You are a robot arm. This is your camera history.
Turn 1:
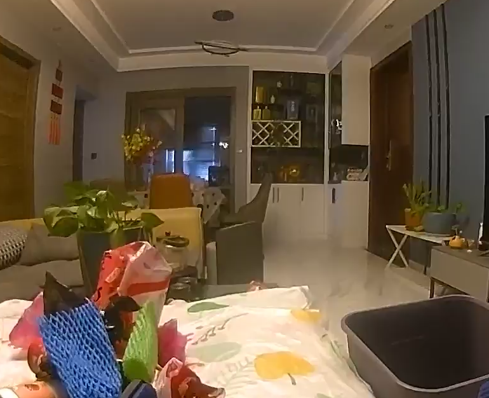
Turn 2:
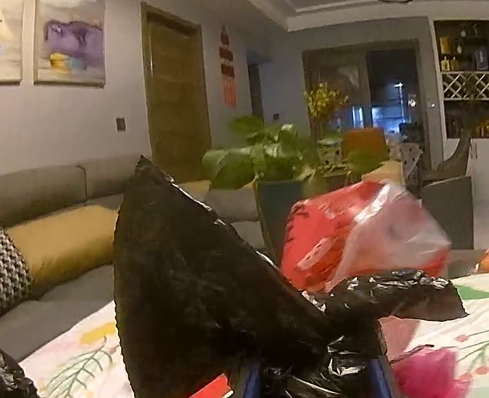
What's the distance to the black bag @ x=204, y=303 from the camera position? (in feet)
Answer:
0.4
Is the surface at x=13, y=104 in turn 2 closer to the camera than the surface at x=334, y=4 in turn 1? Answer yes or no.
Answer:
yes
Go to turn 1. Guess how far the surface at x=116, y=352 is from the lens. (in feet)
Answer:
1.4
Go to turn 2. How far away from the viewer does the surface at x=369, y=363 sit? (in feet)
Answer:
0.3
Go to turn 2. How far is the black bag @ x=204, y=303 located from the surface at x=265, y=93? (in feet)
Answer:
17.6
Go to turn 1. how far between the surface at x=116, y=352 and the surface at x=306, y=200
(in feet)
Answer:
15.9
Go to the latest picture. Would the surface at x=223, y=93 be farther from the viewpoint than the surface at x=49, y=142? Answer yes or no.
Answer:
yes
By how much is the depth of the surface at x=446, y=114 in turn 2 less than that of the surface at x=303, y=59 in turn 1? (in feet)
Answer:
2.8
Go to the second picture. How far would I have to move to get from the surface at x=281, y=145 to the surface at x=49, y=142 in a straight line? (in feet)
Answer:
6.1
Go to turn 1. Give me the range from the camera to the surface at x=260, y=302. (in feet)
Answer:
2.3
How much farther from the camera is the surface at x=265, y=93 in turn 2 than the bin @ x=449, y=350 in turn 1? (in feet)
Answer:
15.6
